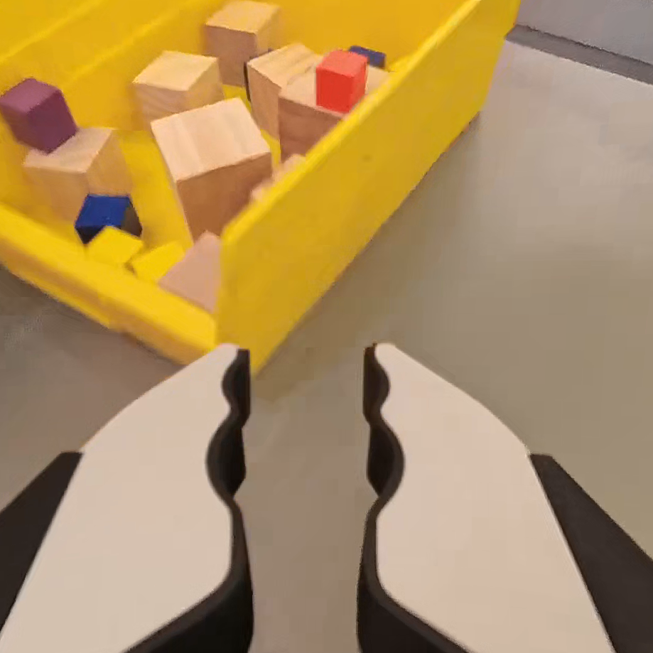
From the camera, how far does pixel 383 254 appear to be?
328 mm

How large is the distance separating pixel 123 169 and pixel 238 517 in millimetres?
311

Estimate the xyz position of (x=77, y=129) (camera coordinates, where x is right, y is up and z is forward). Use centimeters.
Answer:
(-14.0, 10.8, 33.4)

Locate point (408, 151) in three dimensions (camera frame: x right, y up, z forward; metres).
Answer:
(0.041, 0.086, 0.307)

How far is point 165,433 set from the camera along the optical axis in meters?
0.094

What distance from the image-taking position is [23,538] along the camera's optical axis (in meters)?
0.073

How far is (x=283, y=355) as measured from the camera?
28.4cm

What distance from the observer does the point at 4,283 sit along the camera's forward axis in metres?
0.318

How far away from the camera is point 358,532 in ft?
0.743

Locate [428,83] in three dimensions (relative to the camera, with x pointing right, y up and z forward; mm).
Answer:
(46, 108, 279)

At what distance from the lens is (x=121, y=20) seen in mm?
366

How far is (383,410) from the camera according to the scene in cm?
10.2

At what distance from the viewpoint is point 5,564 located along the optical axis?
69 mm
